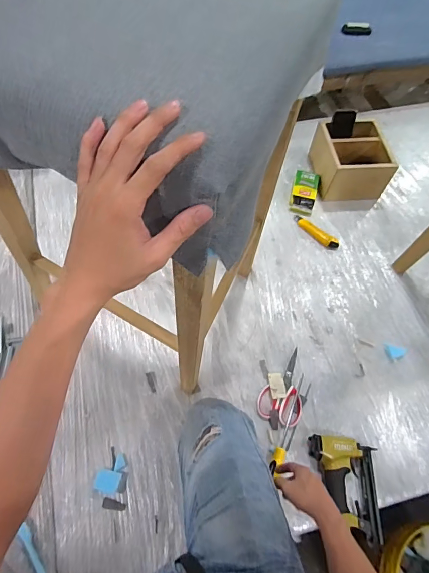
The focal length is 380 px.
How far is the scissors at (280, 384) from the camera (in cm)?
90.5
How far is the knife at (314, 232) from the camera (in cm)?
115.4
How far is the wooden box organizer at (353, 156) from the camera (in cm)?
122.7
